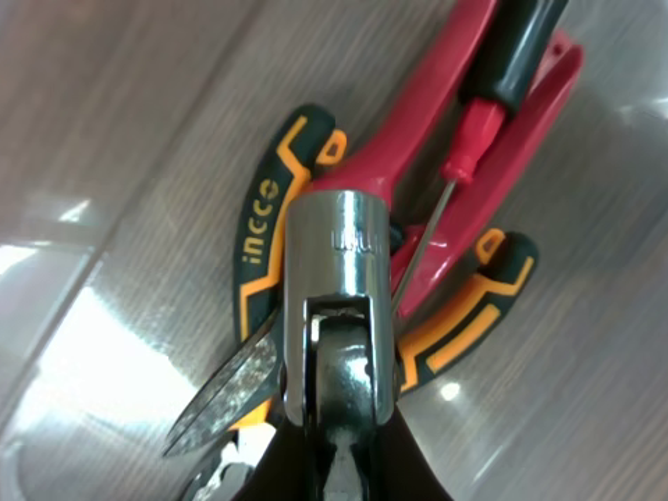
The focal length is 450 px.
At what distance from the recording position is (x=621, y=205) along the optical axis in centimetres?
15.9

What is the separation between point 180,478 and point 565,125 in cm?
18.5

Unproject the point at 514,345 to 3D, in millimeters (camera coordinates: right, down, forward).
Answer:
(67, 36, 166)

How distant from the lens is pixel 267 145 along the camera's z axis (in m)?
0.147

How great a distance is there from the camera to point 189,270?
0.153m

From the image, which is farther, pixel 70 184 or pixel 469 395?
pixel 469 395

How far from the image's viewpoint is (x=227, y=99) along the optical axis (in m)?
0.144

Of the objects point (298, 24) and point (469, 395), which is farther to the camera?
point (469, 395)

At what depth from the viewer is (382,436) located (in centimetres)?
7.1

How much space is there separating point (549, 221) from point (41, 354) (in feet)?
0.594

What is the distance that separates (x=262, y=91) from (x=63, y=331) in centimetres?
10.4

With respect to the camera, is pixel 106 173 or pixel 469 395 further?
pixel 469 395

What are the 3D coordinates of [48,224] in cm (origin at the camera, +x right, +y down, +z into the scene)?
(-9.2, -0.8, 14.7)

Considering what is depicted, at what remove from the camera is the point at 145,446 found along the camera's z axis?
16.2cm

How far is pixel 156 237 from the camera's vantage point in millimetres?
150

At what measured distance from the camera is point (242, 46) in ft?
0.465

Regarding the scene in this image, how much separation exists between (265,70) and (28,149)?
7.8 centimetres
